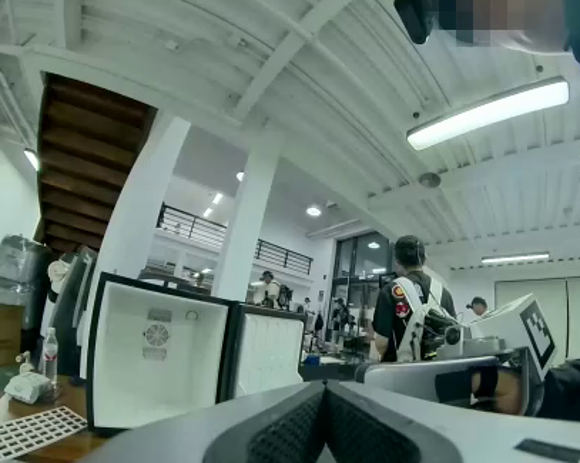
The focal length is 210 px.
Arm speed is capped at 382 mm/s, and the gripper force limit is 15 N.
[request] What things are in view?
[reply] Open fridge, plastic bottle, white grid, people, stairs, ceiling lights
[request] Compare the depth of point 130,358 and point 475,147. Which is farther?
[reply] Point 475,147
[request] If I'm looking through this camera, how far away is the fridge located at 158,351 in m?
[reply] 0.69 m
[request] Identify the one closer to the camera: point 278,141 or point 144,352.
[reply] Point 144,352
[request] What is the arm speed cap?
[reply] 382 mm/s
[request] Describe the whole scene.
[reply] This is a bright indoor workspace with white walls, a beamed ceiling and long ceiling lights. An open box-like fridge with a white interior stands near a clear bottle and a white grid on a wooden surface. Several people are in the background, and the dark gripper jaws show at the bottom edge.
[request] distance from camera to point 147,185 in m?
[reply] 1.72 m
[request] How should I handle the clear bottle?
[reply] Grip it gently around the middle and keep it upright so it isn't crushed or tipped.
